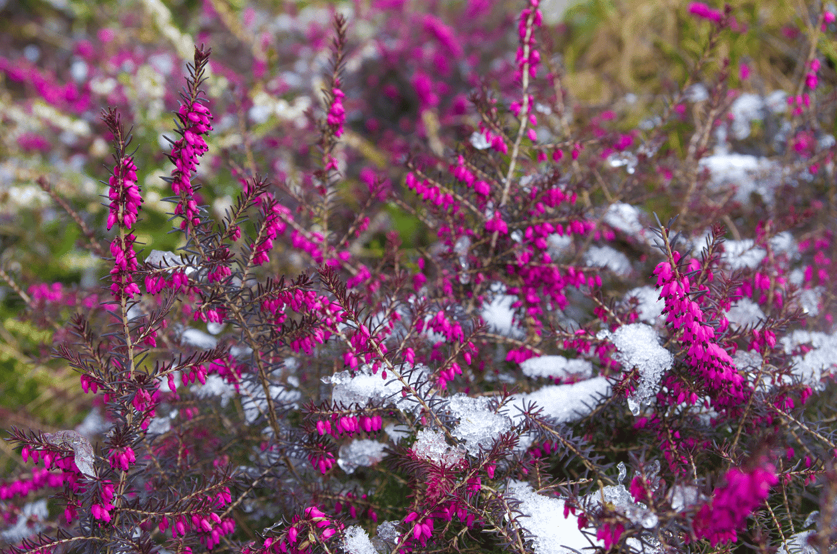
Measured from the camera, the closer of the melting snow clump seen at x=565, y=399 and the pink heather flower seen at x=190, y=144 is the pink heather flower.
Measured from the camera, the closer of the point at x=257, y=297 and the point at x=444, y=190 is the point at x=257, y=297.
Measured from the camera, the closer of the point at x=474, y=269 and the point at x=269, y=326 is the point at x=269, y=326.
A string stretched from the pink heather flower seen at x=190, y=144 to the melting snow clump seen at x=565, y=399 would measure 16 cm.
